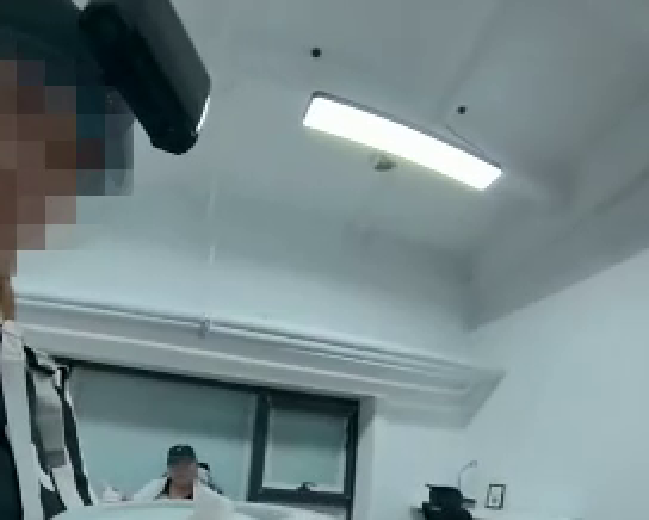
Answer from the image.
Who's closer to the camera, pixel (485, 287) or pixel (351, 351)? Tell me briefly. It's pixel (351, 351).
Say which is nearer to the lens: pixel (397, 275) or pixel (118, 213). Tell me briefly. Pixel (118, 213) is the nearer one.
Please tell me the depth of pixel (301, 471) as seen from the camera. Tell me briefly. About 2.66m.
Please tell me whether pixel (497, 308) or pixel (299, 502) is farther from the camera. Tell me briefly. Farther: pixel (497, 308)
